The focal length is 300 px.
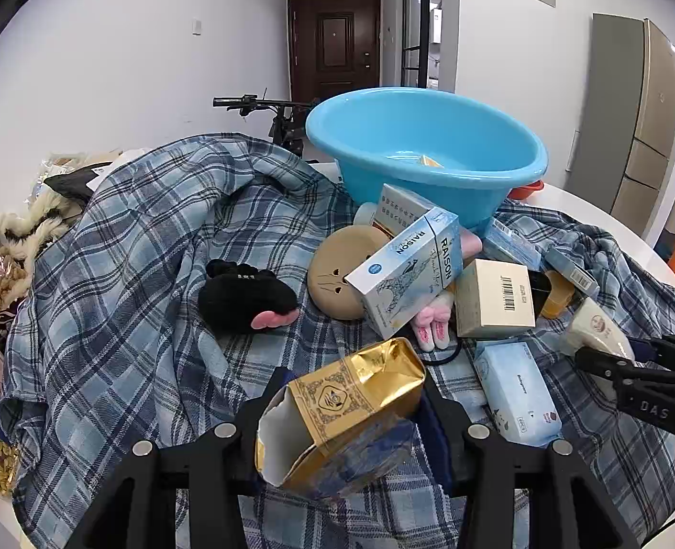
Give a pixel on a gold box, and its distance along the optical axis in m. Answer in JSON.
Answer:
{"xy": [343, 411], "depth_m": 0.071}

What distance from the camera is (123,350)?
171 mm

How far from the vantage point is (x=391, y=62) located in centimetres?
281.7

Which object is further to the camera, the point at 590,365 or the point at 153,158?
the point at 153,158

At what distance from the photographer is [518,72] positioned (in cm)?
114.9

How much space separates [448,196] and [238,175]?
0.235m

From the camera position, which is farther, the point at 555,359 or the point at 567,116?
the point at 567,116

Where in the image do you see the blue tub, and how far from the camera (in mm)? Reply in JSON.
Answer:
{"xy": [424, 142], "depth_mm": 453}

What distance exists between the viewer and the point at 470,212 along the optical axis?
28.2cm

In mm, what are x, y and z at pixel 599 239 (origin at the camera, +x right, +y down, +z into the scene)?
(339, -55, 269)

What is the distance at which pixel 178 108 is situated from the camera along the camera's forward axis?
908mm

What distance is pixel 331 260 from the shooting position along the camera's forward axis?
0.820 ft

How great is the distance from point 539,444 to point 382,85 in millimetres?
4258

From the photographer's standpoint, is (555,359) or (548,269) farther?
(548,269)

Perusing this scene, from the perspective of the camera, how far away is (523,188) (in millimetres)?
413

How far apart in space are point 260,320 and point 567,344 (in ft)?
0.745

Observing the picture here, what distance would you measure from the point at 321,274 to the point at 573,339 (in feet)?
0.702

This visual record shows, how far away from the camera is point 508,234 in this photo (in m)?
0.274

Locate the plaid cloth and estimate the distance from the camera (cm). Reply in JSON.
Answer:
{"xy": [127, 272], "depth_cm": 19.4}

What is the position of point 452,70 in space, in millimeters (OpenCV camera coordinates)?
(614, -1155, 1253)
